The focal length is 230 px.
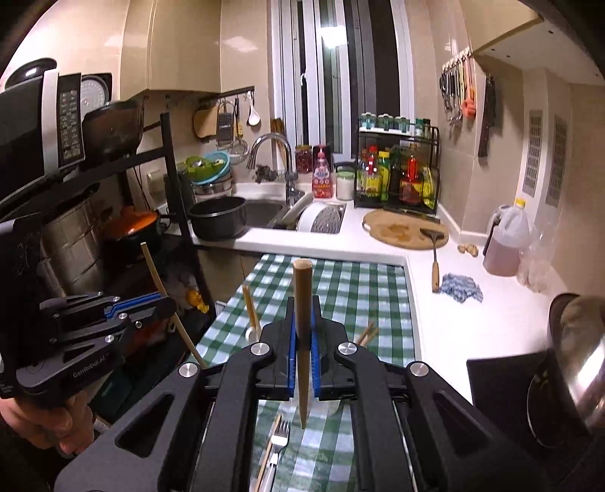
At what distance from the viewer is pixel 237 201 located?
35.09 inches

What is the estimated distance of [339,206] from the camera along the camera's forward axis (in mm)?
1088

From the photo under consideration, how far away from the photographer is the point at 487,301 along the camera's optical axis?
0.460 meters

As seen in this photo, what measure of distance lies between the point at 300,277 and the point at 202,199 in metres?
1.252

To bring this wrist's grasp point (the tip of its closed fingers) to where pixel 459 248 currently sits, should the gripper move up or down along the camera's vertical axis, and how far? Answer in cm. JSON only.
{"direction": "up", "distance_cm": 3.3}

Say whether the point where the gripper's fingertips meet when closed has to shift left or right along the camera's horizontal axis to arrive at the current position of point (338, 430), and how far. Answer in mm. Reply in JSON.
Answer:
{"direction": "right", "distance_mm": 60}

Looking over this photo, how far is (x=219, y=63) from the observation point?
987 mm

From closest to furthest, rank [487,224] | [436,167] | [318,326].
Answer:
[318,326]
[487,224]
[436,167]

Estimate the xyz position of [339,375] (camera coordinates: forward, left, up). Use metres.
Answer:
(0.070, -0.013, -0.044)

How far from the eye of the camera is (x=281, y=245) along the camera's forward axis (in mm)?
785

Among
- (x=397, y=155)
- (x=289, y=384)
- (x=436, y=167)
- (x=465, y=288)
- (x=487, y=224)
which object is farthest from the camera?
(x=397, y=155)

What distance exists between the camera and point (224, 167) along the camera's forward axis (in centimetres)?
115.2

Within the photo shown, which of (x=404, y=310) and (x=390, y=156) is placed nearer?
(x=404, y=310)

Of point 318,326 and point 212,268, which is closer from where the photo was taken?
point 318,326

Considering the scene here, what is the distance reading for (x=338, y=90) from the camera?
105.0 centimetres

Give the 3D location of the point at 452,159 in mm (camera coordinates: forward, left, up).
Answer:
(755, -611, 362)

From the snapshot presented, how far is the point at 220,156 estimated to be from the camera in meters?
1.223

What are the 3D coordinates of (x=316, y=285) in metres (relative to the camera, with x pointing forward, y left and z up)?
(0.661, -0.041, -0.108)

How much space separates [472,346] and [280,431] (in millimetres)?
409

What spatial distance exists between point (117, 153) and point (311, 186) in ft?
3.075

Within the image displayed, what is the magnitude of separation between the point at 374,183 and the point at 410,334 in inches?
28.51

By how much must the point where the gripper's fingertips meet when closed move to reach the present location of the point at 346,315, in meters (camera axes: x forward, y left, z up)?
(0.421, -0.108, -0.131)

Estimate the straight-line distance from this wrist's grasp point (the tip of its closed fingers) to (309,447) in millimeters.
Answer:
327

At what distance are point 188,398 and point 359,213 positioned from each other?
1.010 m

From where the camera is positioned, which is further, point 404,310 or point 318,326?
point 404,310

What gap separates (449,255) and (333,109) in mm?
959

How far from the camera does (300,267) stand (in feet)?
0.275
